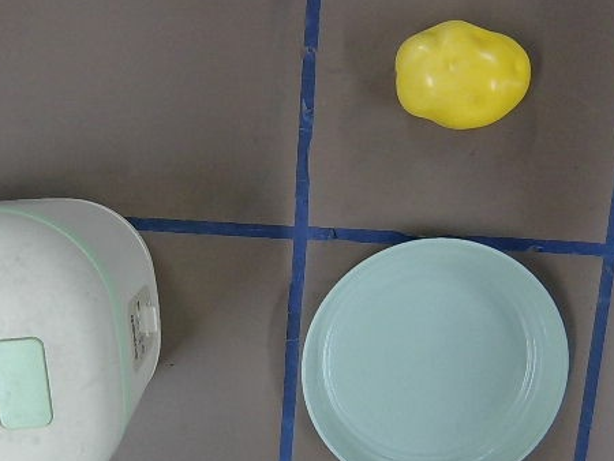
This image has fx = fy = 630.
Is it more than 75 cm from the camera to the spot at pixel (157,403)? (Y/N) N
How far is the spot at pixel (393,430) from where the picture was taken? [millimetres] 496 mm
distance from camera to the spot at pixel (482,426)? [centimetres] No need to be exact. 50 cm
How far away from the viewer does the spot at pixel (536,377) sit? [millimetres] 490 mm
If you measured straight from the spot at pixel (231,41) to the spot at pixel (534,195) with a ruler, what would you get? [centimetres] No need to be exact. 25 cm
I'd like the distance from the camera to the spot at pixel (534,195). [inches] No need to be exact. 19 in
